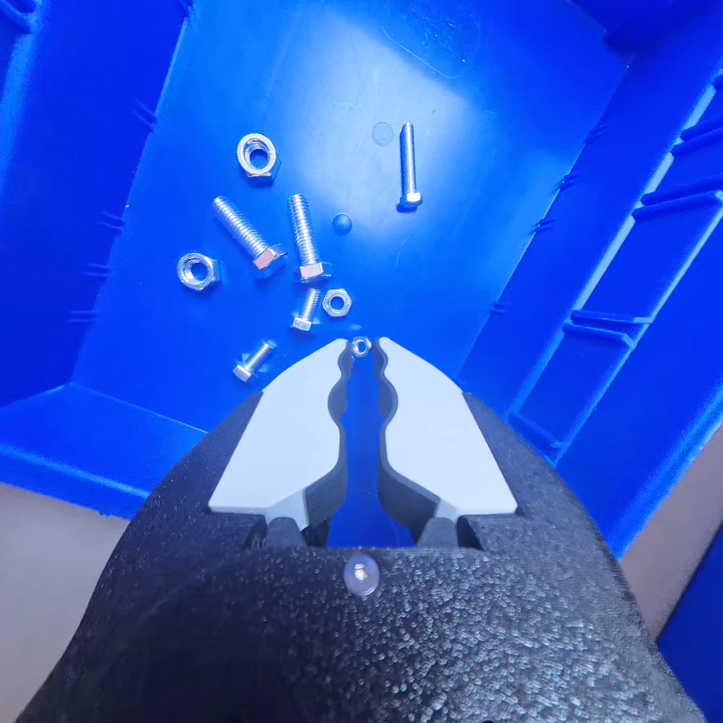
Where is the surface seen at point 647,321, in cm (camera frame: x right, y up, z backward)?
(8.9, 1.3, -9.5)

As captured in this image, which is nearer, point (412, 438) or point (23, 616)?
point (412, 438)

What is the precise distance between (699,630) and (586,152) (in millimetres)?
397

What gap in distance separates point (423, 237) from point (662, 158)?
0.297 ft

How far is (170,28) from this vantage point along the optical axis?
0.398 feet

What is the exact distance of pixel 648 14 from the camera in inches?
5.02

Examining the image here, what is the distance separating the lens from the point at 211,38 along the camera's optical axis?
0.128 m

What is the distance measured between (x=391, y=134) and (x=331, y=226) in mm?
50

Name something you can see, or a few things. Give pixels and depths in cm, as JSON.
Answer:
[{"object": "tiny nut", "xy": [360, 347], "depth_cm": 16.6}, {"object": "blue bin", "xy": [508, 234], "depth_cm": 15.9}]

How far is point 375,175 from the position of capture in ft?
0.482

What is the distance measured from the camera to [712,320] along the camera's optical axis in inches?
3.25

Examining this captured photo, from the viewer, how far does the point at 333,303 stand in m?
0.159

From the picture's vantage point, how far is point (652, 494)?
0.079 metres

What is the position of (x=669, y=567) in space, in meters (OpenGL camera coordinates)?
(0.272, -0.181, -0.268)

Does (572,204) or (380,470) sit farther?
(572,204)

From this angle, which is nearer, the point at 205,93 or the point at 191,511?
the point at 191,511

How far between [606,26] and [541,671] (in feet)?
0.770

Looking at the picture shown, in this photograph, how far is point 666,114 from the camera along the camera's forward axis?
0.116 metres
